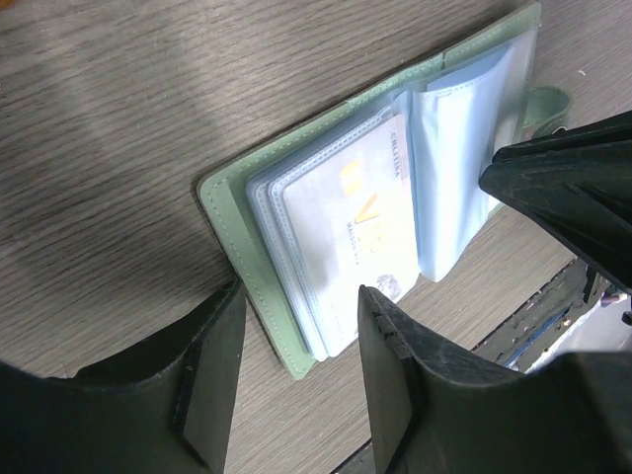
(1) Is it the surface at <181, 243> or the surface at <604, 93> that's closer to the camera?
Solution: The surface at <181, 243>
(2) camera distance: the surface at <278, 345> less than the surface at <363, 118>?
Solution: No
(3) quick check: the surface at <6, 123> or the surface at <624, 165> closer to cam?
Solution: The surface at <6, 123>
